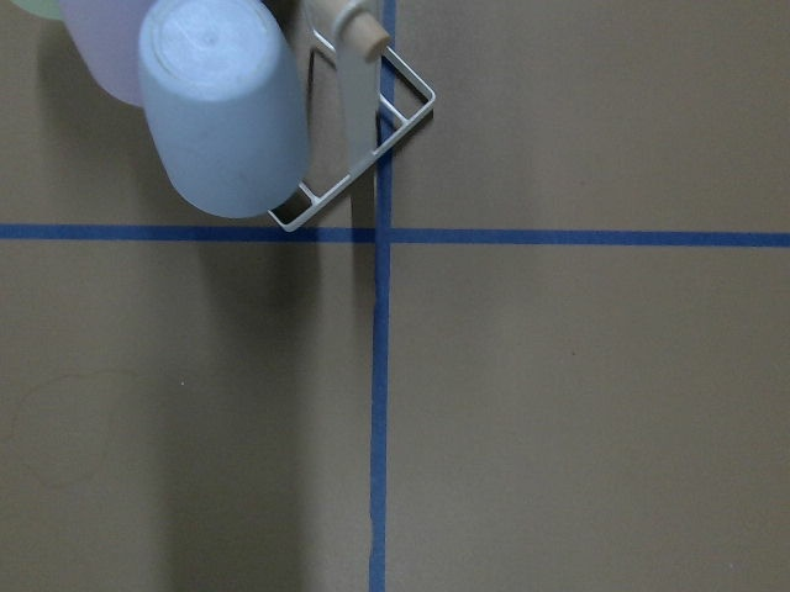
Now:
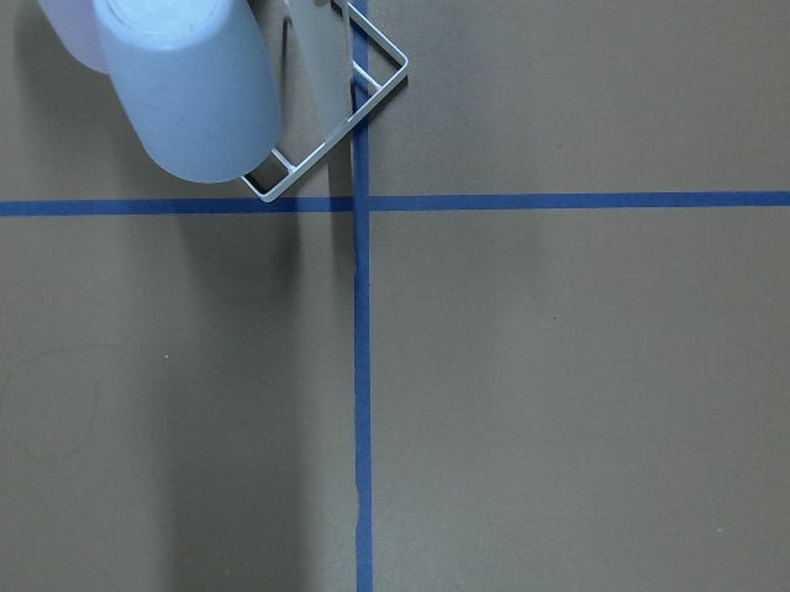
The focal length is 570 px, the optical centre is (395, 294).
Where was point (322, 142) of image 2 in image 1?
[347, 174]
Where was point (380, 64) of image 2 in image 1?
[406, 96]
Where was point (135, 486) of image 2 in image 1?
[149, 513]
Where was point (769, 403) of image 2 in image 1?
[778, 444]
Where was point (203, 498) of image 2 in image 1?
[217, 526]
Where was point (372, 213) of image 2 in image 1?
[393, 245]
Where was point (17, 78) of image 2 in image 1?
[40, 98]
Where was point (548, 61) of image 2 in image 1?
[571, 98]
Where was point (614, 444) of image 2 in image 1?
[626, 481]
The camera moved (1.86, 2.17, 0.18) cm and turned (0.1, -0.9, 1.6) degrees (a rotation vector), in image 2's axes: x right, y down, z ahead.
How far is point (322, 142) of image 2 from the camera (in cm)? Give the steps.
Match in image 1: (347, 174)
Lens distortion: small
With the camera's turn undone = (347, 174) rotated by (-0.1, 0.9, -1.6) degrees = (353, 176)
Shift in y = 176 - 142 = 34 px
Pixels from centre = 176 - 294 = -118 px
Depth = (focal length × move down - pixels from centre × move ahead) / shift = (570 × 2.17 - (-118) × 0.18) / 34 = (1236.9 - (-21.24)) / 34 = 1258.14 / 34 = 37.0 cm
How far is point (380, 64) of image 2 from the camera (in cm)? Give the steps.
Match in image 1: (406, 96)
Lens distortion: small
With the camera's turn undone = (406, 96) rotated by (-0.1, 0.9, -1.6) degrees = (409, 97)
Shift in y = 97 - 64 = 33 px
Pixels from centre = 97 - 294 = -197 px
Depth = (focal length × move down - pixels from centre × move ahead) / shift = (570 × 2.17 - (-197) × 0.18) / 33 = (1236.9 - (-35.46)) / 33 = 1272.36 / 33 = 38.6 cm
